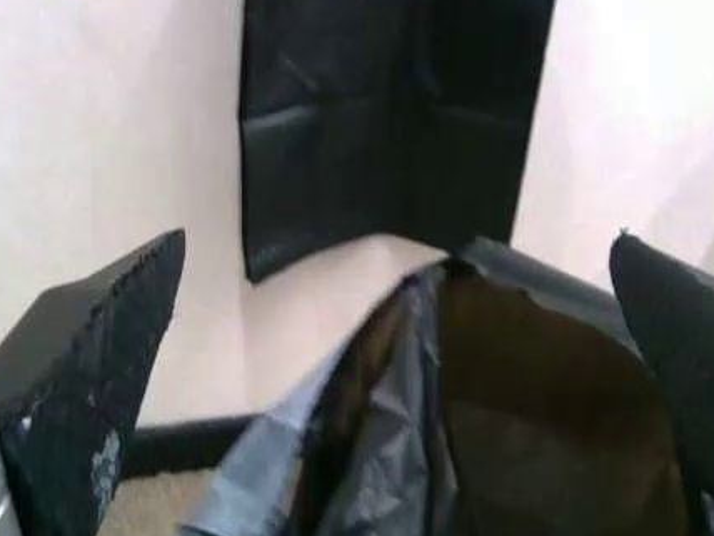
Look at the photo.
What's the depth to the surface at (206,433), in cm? Around 61.0 cm
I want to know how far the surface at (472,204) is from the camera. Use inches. Around 21.8 in
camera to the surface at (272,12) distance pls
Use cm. Around 42.9 cm
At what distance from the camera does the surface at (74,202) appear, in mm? Around 490 mm
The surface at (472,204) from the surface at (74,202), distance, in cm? Around 38.4 cm
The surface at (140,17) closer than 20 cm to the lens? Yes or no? No
